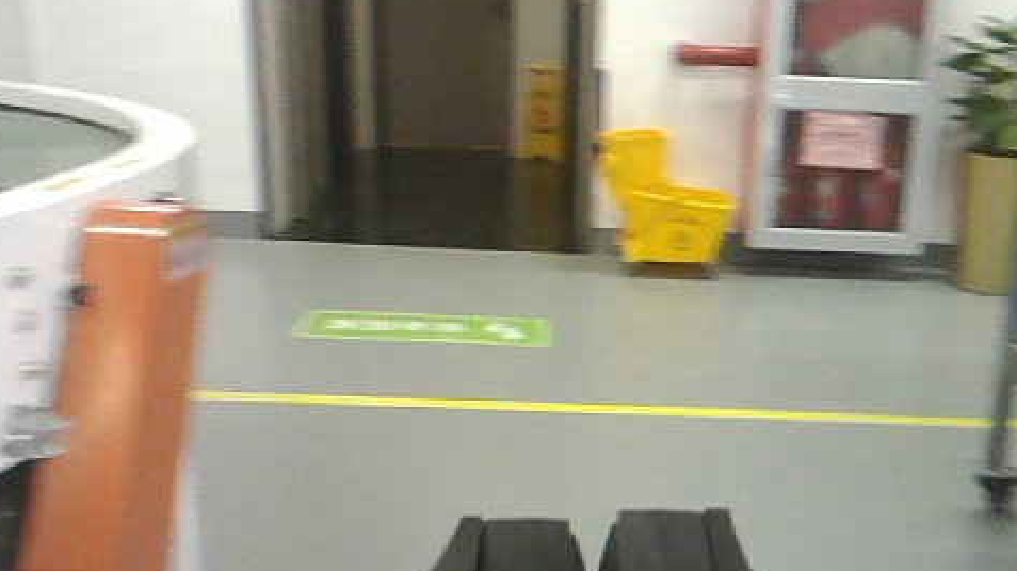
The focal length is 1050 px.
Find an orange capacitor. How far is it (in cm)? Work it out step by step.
Pixel: (101, 501)
Edges: (56, 409), (186, 431)
Size in the image = √((186 − 56)² + (431 − 409)²) = 132 px
True size ≈ 12.7 cm
Depth = focal length × true size / size in the image = 1050 × 12.7 / 132 = 101.0 cm
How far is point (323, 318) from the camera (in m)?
3.374
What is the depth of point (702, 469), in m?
2.438
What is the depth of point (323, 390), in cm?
276.4
